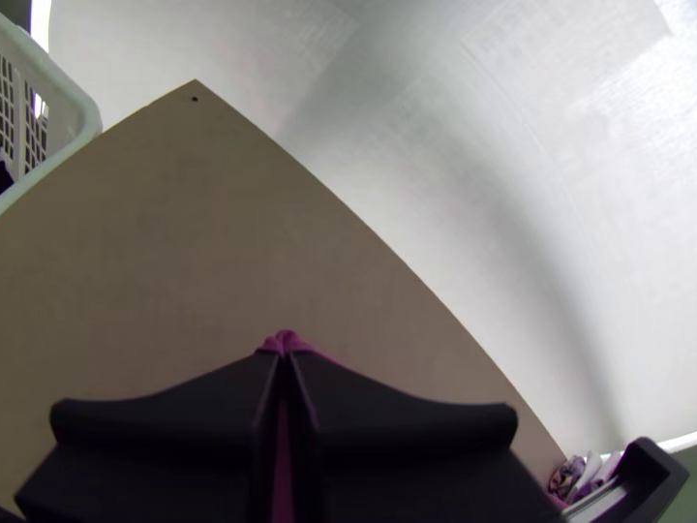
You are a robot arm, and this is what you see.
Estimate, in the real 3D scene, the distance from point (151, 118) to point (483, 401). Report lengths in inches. 19.6 in
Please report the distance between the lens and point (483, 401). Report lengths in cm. 39.1 cm
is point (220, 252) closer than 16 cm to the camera no
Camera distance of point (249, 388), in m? 0.062 m
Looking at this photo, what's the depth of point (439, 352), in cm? 36.2 cm
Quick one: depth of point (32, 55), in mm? 178 mm
